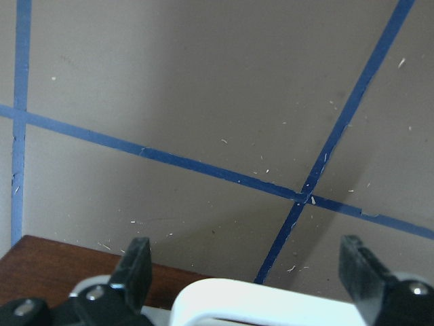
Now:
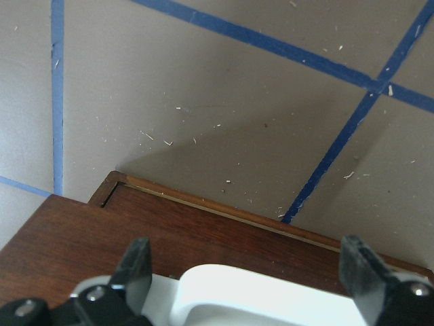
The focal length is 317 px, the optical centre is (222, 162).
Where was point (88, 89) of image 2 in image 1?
[47, 210]
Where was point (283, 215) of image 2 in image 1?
hidden
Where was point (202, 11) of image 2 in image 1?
[149, 147]
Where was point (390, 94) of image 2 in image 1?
[314, 203]
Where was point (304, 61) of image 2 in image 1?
[239, 181]
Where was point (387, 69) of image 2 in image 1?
[307, 185]
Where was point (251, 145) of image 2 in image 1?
[202, 248]
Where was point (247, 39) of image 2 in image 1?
[190, 166]
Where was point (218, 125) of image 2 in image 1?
[170, 234]
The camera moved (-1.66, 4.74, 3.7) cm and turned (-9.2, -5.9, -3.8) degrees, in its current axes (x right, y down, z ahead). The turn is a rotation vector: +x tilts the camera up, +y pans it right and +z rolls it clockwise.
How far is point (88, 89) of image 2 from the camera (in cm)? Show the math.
Same point in image 1: (47, 210)
Lens distortion: small
Corrected for the turn = (47, 210) rotated by (9.2, 5.9, 3.8) degrees = (88, 148)
Disparity in y = 148 - 89 = 59 px
Pixels from centre = 148 - 162 = -14 px
Depth = (focal length * move down - pixels from centre * move ahead) / disparity = (317 * 4.74 - (-14) * 3.7) / 59 = (1502.58 - (-51.8)) / 59 = 1554.38 / 59 = 26.3 cm
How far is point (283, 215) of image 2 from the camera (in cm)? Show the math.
Same point in image 1: hidden, so can't triangulate
Depth ~ 31.8 cm
